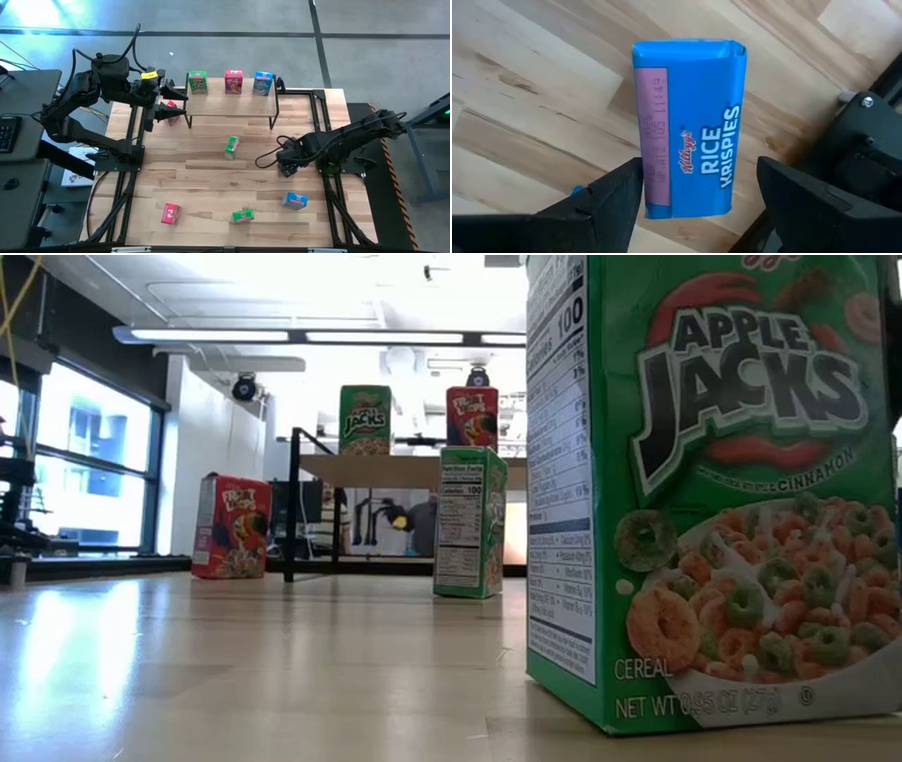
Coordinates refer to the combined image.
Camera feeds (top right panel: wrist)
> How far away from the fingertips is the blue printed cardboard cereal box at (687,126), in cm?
3.3
